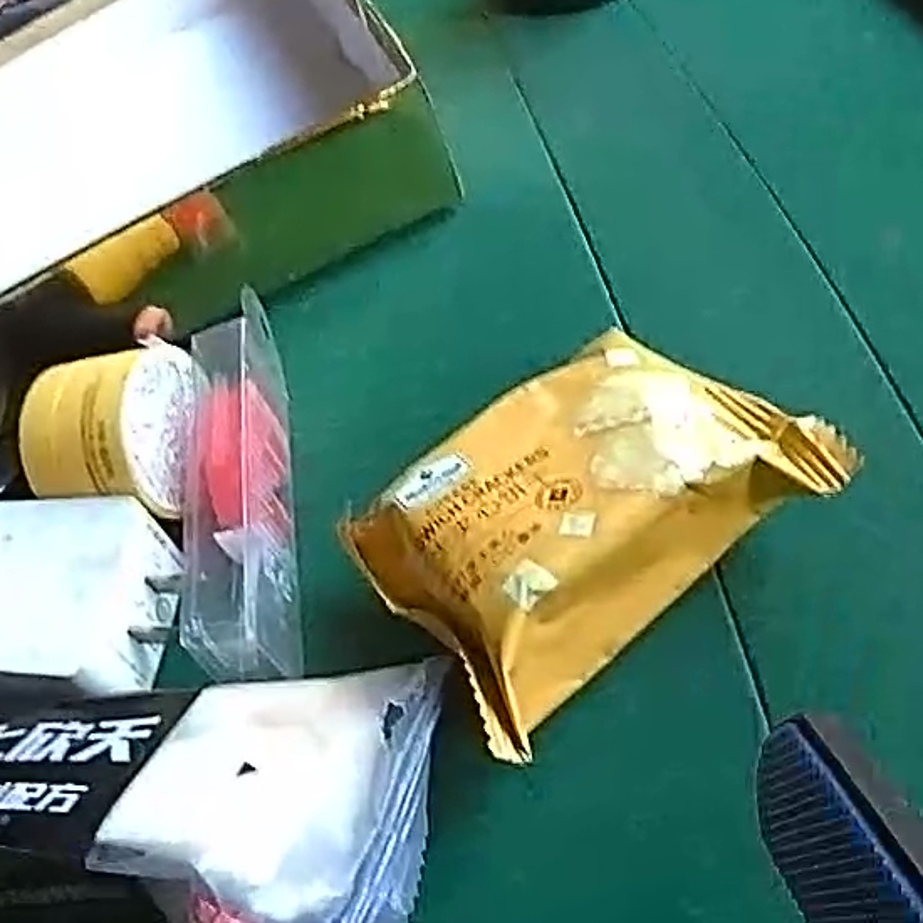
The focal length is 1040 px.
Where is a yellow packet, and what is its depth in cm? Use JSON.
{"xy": [586, 494], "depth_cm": 17.1}
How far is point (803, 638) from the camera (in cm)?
16.8
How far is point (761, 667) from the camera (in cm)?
16.9
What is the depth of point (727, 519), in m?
0.17
